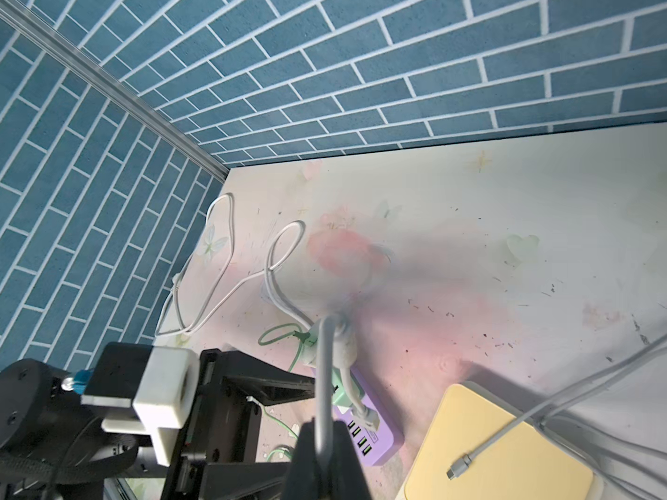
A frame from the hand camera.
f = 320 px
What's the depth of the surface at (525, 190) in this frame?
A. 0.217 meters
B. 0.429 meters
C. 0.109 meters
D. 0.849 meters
B.
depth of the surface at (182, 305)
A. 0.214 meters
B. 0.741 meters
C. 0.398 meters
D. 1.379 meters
B.
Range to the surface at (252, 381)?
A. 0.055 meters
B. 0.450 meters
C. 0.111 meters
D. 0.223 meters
D.
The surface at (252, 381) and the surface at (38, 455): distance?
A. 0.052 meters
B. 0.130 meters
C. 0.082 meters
B.
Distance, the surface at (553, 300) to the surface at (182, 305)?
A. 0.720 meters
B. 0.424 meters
A.
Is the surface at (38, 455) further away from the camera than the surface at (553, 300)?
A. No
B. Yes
A.
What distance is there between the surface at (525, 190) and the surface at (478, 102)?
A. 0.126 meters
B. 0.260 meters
A.
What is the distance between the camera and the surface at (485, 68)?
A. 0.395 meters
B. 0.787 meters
A.
